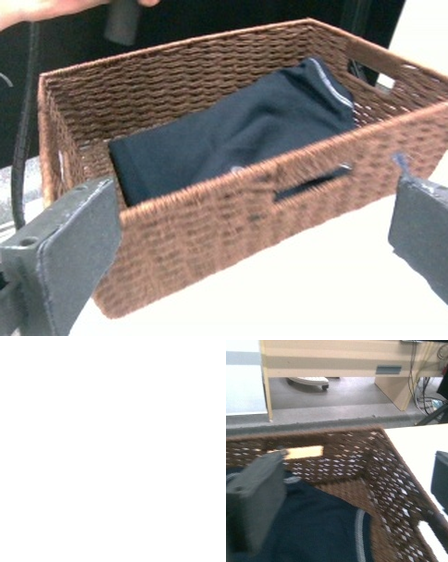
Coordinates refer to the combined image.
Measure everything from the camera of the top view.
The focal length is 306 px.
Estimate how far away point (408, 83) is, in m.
0.339
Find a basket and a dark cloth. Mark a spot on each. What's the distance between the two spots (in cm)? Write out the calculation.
Basket: pixel (224, 210), depth ≈ 22.0 cm
Dark cloth: pixel (238, 133), depth ≈ 38.8 cm
Gap across the image ≈ 7.6 cm
Depth gap = 38.8 − 22.0 = 16.8 cm
Total distance = √(gap across the image² + depth gap²) = √(7.6² + 16.8²) = 18.4 cm
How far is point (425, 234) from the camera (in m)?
0.078
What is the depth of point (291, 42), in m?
0.454
